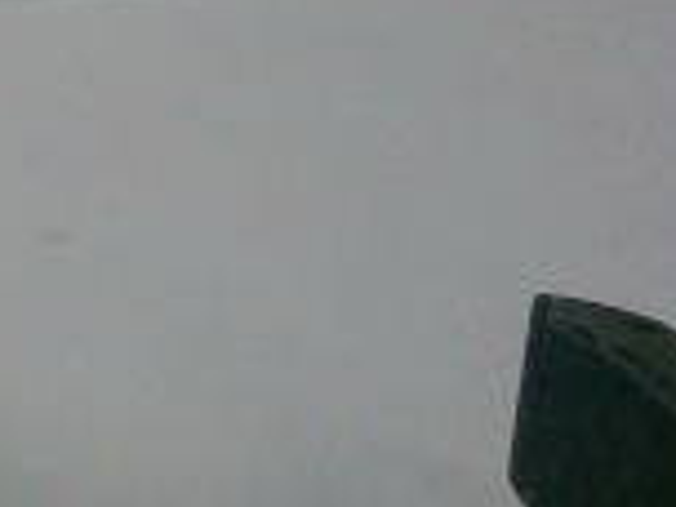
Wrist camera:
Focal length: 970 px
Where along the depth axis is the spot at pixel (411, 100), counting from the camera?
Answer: 239 mm
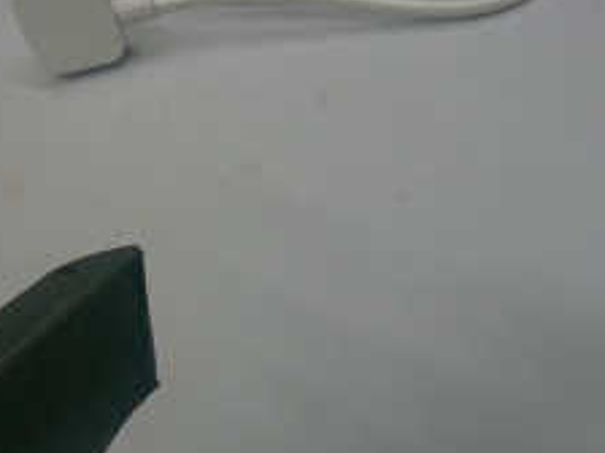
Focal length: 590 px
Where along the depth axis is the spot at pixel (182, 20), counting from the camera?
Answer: 282 mm
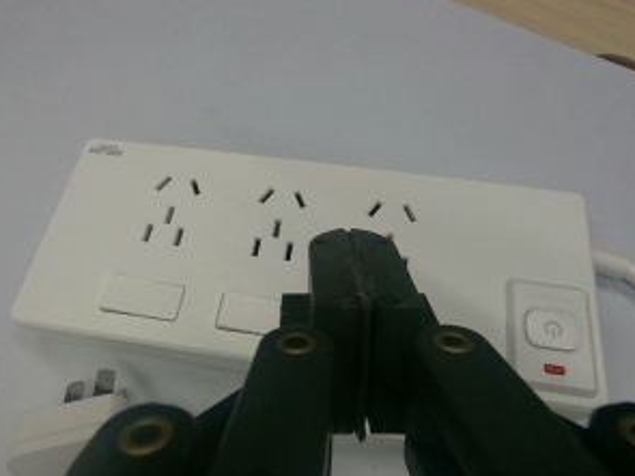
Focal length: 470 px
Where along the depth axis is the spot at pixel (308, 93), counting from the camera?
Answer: 249 mm
